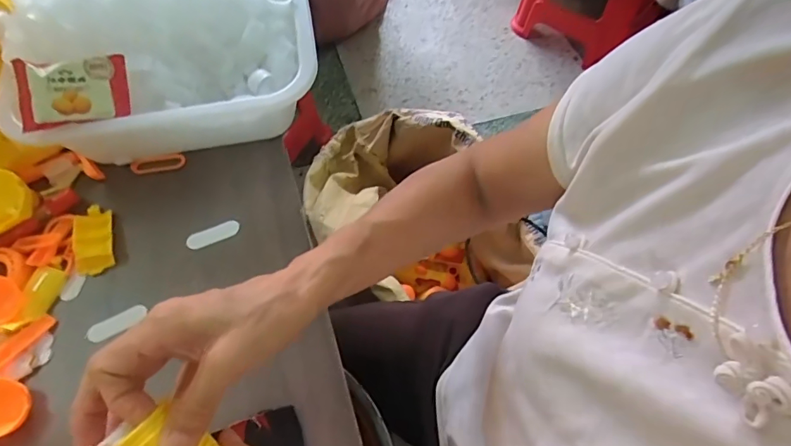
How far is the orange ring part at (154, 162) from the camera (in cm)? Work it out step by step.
Opposite edges: (130, 169), (186, 160)
Real size ≈ 6.2 cm
Apparent size = sqrt((186 - 130)^2 + (169 - 160)^2) = 57 px
Focal length ≈ 480 px
Depth = focal length * real size / apparent size = 480 * 6.2 / 57 = 52.2 cm
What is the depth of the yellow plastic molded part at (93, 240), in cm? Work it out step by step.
Opposite edges: (91, 205), (94, 275)
Real size ≈ 6.8 cm
Apparent size = sqrt((94 - 91)^2 + (275 - 205)^2) = 70 px
Depth = focal length * real size / apparent size = 480 * 6.8 / 70 = 46.6 cm
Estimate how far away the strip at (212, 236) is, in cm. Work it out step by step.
Opposite edges: (186, 245), (240, 225)
Real size ≈ 5.8 cm
Apparent size = sqrt((240 - 186)^2 + (245 - 225)^2) = 58 px
Depth = focal length * real size / apparent size = 480 * 5.8 / 58 = 48.0 cm
